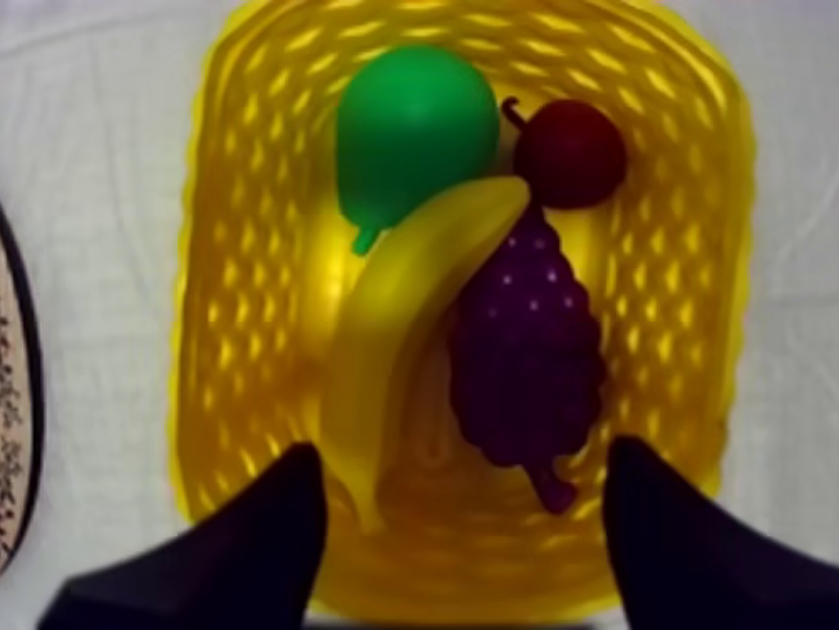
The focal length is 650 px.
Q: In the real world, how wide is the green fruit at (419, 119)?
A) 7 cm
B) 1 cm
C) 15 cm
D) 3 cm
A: A) 7 cm
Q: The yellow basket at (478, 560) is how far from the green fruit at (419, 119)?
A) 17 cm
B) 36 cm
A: A) 17 cm
